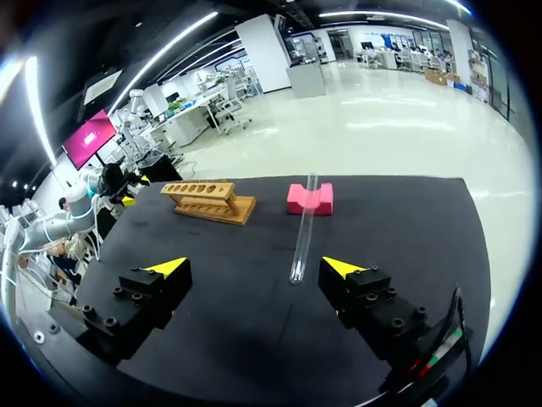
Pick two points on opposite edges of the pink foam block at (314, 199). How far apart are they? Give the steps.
Physical span ≈ 7.9 cm
Edges: (287, 199), (332, 199)
Apparent span = 332 - 287 = 45 px
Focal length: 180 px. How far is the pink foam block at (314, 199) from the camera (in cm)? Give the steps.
Distance from the camera = focal length × physical span / apparent span = 180 × 7.9 / 45 = 31.6 cm
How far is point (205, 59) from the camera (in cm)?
492.2
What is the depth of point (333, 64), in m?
4.309
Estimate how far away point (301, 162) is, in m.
1.805
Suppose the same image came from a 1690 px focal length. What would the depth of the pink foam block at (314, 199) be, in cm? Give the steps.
Distance from the camera = focal length × physical span / apparent span = 1690 × 7.9 / 45 = 296.7 cm
